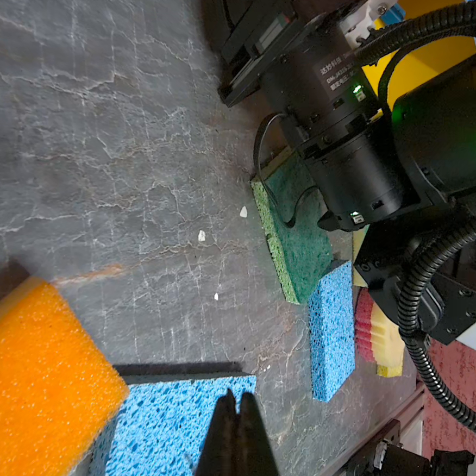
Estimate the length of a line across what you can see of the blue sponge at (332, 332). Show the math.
Actual span ≈ 12.1 cm
Opposite edges: (329, 271), (335, 393)
Span in pixels = √((335 - 329)² + (393 - 271)²) = 122 px
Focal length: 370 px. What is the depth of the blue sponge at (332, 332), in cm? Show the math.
Depth = focal length · actual span / span in pixels = 370 · 12.1 / 122 = 36.7 cm
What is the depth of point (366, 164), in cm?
20.7
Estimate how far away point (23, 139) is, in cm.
16.0
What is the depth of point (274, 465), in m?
0.071
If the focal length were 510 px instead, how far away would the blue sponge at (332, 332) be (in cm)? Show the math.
Depth = focal length · actual span / span in pixels = 510 · 12.1 / 122 = 50.6 cm
